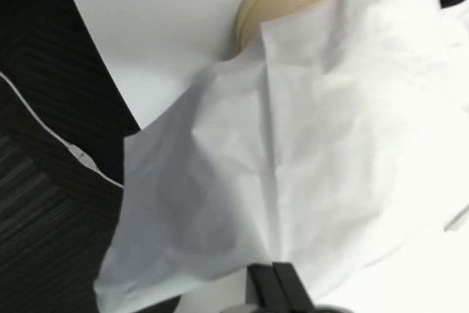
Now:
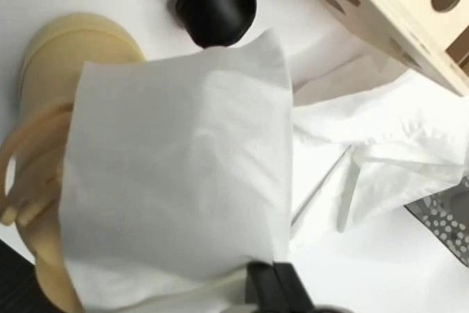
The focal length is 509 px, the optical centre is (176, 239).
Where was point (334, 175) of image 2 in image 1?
out of view
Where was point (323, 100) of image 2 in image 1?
out of view
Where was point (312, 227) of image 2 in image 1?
out of view
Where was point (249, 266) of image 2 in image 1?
moved
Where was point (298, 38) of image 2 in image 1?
out of view
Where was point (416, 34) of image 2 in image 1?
out of view
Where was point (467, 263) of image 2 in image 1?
out of view
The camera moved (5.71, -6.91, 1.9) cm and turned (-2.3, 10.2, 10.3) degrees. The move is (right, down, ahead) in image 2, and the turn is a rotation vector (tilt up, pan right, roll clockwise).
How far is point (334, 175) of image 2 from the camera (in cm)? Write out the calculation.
Match in image 1: out of view, so can't triangulate
Depth by eye ≈ 48.8 cm
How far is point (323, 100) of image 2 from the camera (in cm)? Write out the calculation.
Match in image 1: out of view, so can't triangulate
Depth by eye ≈ 39.9 cm
